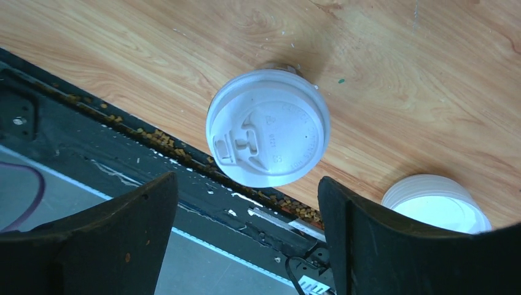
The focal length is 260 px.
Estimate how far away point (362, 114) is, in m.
0.27
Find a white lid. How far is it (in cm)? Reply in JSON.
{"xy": [268, 126], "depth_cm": 17.7}
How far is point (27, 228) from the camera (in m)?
0.46
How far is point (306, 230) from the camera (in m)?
0.37
